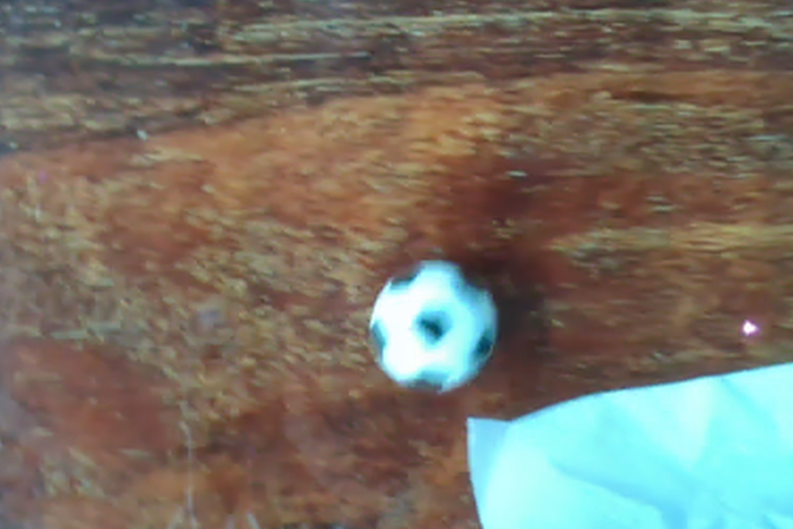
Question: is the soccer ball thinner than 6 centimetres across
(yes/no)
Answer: Yes.

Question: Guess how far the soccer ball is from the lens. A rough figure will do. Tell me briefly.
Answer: From the lens, the soccer ball is about 27 centimetres away.

